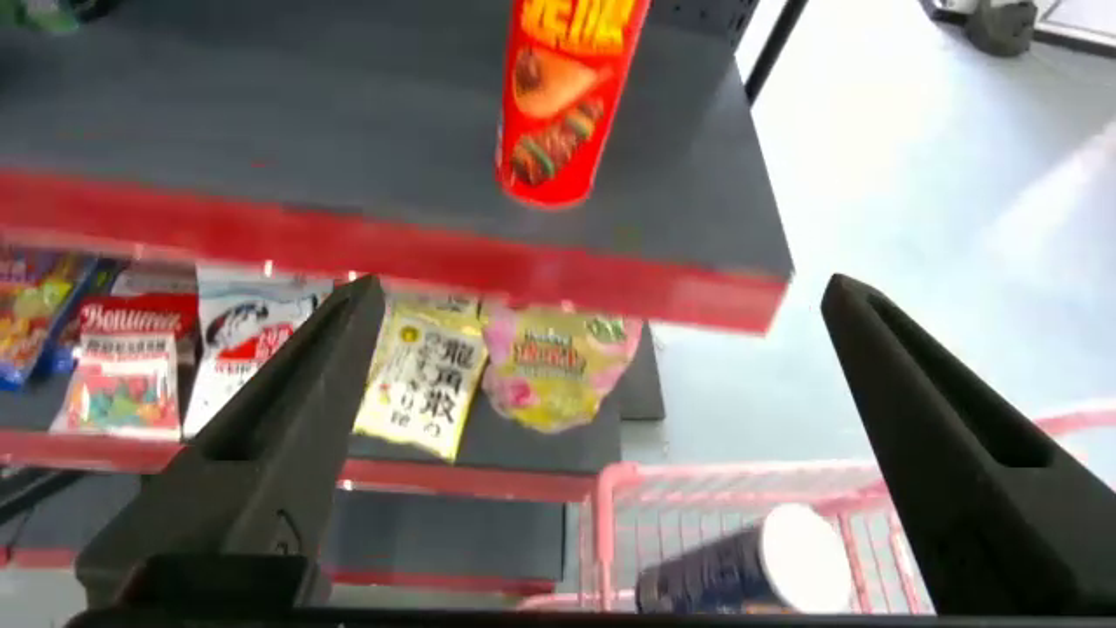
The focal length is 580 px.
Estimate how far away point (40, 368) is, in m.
0.637
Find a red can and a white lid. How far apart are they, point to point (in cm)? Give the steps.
Red can: pixel (558, 96), depth ≈ 27.9 cm
White lid: pixel (808, 560), depth ≈ 37.6 cm
Offset across the image ≈ 31.2 cm
Depth offset = 37.6 − 27.9 = 9.7 cm
Total distance = √(offset across the image² + depth offset²) = √(31.2² + 9.7²) = 32.7 cm
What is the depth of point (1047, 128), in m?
2.391
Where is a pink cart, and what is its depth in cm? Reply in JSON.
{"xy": [700, 480], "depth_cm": 47.9}
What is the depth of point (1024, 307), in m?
1.789
